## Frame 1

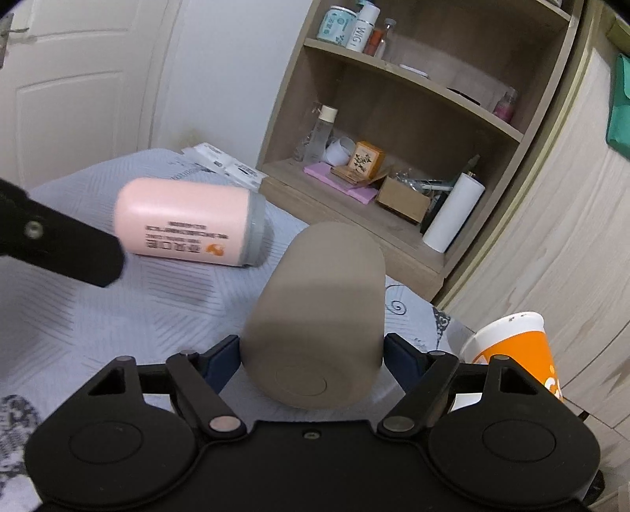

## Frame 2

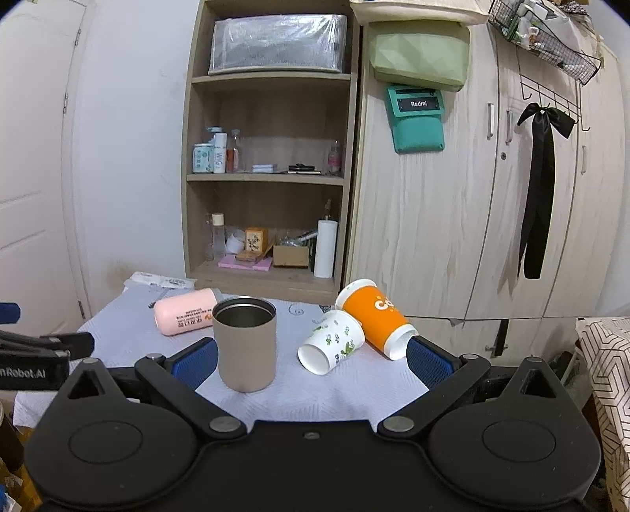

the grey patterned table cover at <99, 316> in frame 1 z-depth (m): 0.160
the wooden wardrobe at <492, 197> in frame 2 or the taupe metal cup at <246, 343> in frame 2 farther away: wooden wardrobe
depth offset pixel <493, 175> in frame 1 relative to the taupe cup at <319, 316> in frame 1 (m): 0.362
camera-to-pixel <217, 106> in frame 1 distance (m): 0.998
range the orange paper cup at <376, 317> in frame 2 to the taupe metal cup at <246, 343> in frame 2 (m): 0.214
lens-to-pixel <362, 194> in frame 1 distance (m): 0.658
